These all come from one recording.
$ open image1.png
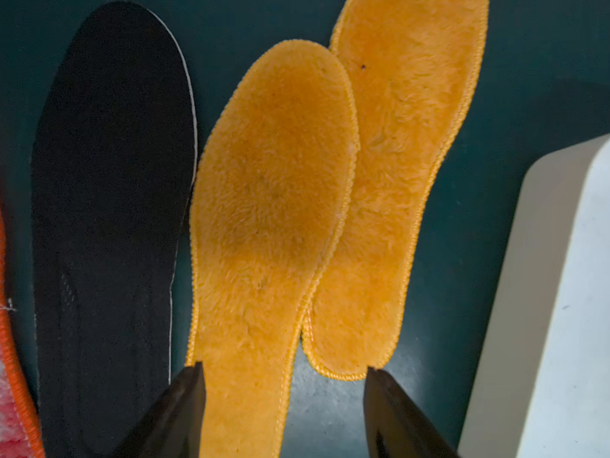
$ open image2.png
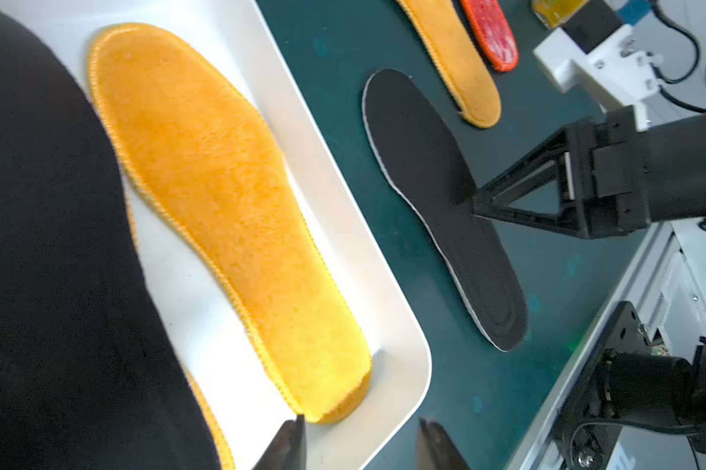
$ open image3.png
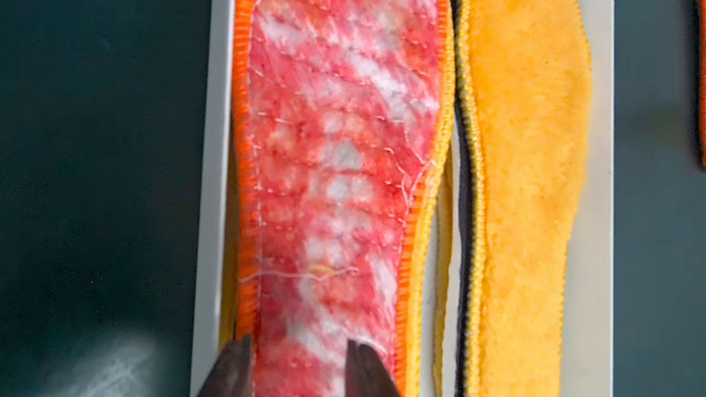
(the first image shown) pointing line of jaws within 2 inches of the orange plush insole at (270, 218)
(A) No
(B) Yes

B

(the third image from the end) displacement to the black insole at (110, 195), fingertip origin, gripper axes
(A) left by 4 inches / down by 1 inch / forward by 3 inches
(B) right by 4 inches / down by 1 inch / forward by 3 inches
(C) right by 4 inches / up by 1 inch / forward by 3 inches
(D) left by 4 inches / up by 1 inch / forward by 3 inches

D

